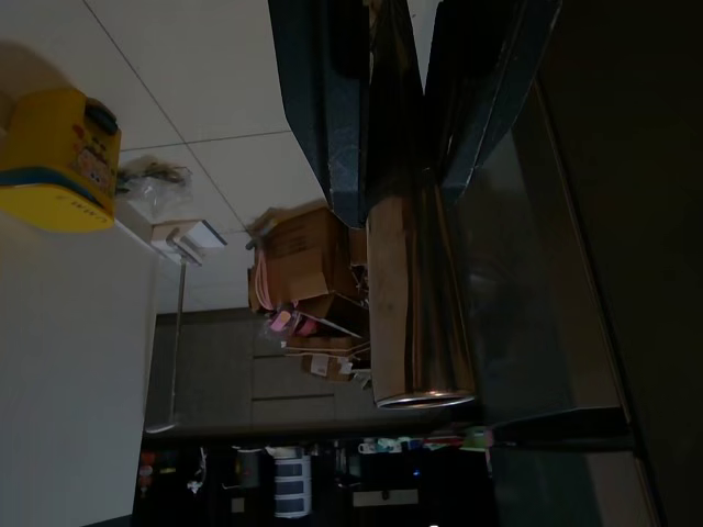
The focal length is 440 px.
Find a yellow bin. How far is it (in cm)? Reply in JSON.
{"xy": [59, 154], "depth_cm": 95.1}
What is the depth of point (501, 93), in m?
0.068
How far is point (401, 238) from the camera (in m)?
0.074
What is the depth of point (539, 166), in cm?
58.7
